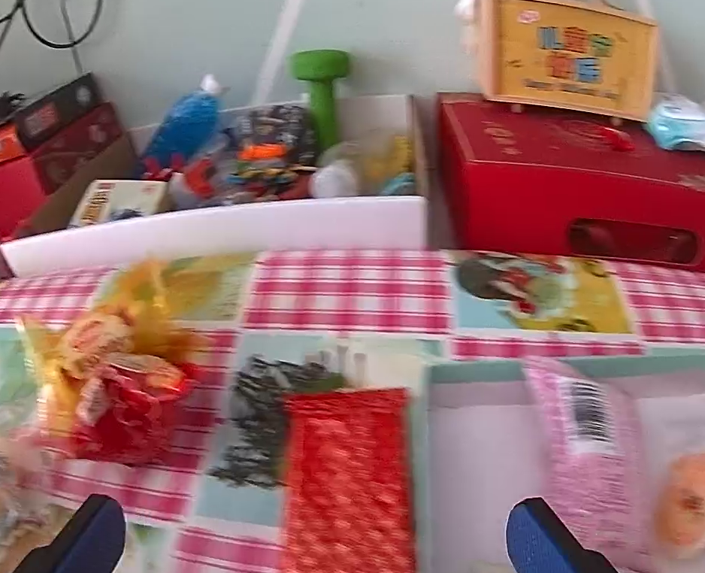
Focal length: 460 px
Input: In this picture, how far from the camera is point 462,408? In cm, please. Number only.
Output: 22.5
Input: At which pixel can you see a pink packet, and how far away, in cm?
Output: 590,443, 15.9 cm
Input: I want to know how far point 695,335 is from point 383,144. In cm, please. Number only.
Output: 38.9
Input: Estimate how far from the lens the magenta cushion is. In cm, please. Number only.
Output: not in the image
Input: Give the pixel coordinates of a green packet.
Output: not in the image
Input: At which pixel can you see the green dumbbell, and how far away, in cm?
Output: 323,93, 53.8 cm
